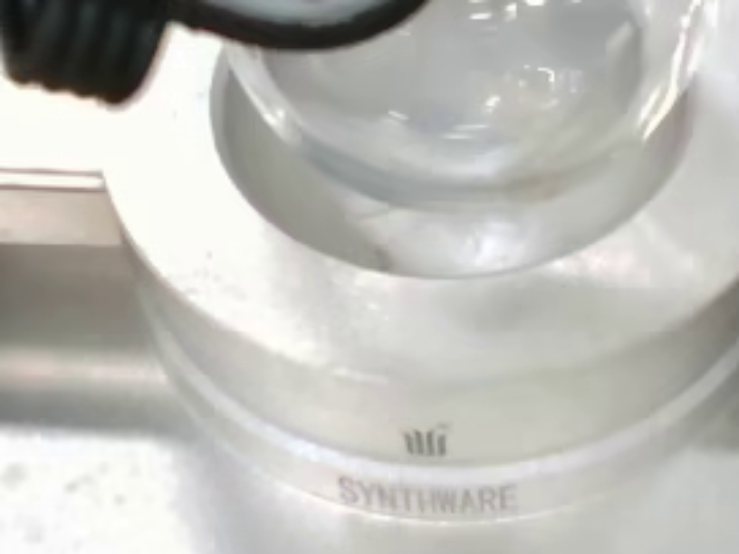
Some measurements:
- Range to point x=580, y=61? In centimetres, please. Digits only.
= 16.1
- how far away is point x=343, y=351 from the camera in this shot
In centimetres, please. Digits only.
= 16.7
- Between point x=332, y=221 and the bulb @ x=479, y=23, what's the distance? In centimetres, please. Digits only.
= 3.1
- Compute the depth of point x=332, y=221 in camera coordinates. In centimetres, please. Digits only.
= 18.0
- How far away from the viewer does point x=444, y=264 sit? In centimetres, please. Digits only.
= 17.4
- Estimate depth: the bulb @ x=479, y=23. In centimetres, please. Digits only.
= 15.9
- Please report the distance between the lens and point x=446, y=397. In centimetres, please. Digits only.
= 16.6
